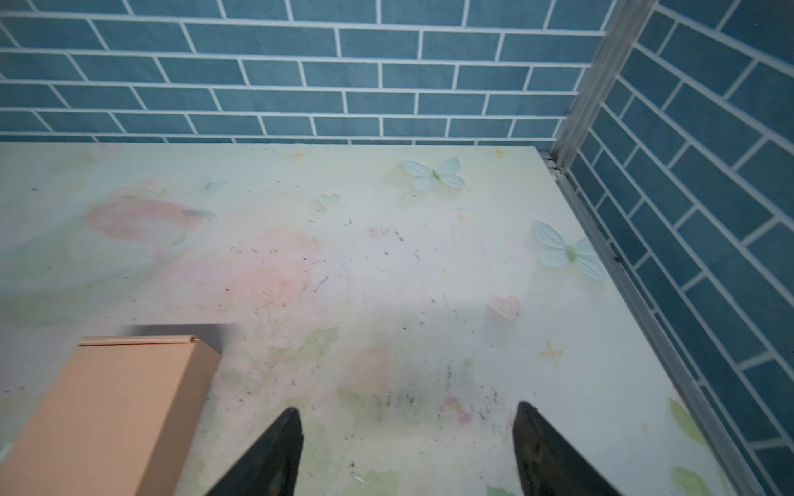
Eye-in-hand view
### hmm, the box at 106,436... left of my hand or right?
Left.

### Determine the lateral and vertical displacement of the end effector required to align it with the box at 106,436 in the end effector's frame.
0.226 m left, 0.120 m down.

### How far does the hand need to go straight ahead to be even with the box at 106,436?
0.068 m.

